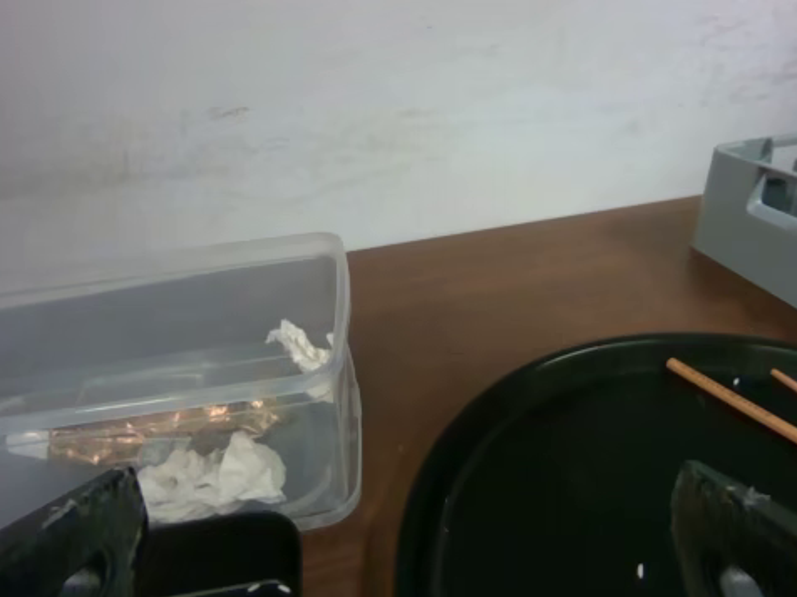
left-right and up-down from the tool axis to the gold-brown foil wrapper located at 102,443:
left 177 millimeters; down 138 millimeters
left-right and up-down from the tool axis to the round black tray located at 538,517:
right 69 millimeters; down 160 millimeters
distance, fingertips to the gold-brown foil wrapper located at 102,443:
283 millimeters
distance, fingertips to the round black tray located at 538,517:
223 millimeters
